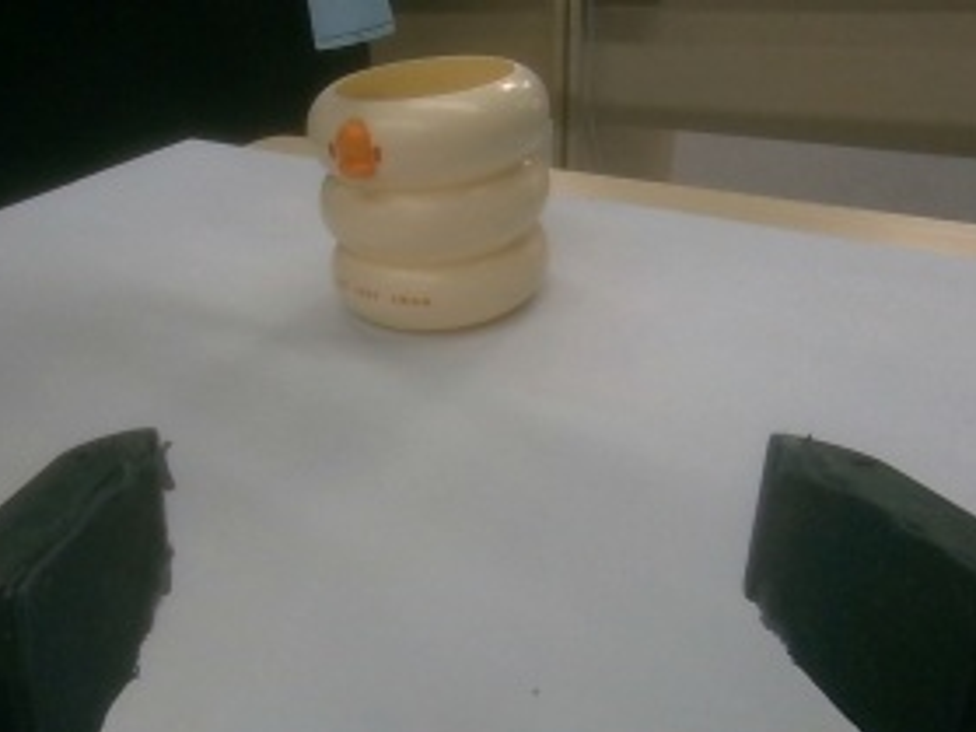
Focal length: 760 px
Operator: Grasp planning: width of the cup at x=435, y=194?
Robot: 0.095 m.
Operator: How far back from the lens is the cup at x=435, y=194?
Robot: 0.304 m.
